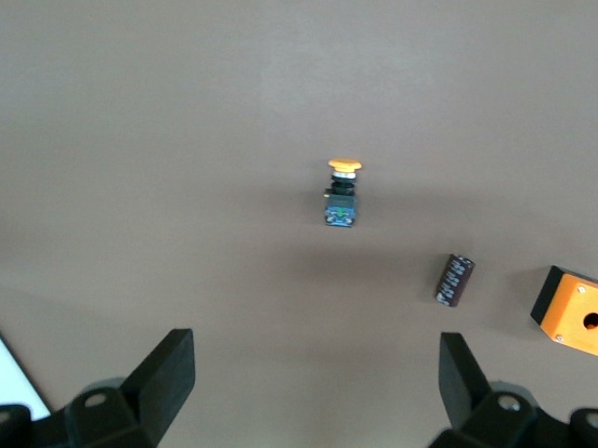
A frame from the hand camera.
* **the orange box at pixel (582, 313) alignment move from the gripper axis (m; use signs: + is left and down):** -0.289, 0.122
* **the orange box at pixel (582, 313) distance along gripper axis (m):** 0.310
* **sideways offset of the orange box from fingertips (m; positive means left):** -0.289
